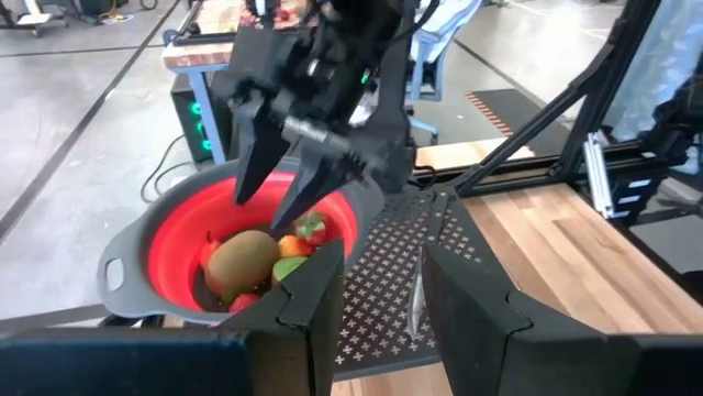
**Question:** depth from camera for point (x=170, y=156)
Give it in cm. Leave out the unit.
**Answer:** 231.1

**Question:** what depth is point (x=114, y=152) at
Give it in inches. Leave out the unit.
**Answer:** 93.6

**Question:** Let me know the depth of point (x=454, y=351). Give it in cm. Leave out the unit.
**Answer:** 8.2

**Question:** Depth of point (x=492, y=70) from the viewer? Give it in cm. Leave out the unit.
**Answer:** 344.2

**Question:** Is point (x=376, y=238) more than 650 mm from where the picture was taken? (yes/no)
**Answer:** No

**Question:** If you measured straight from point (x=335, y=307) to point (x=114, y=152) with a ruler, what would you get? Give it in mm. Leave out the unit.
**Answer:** 2825

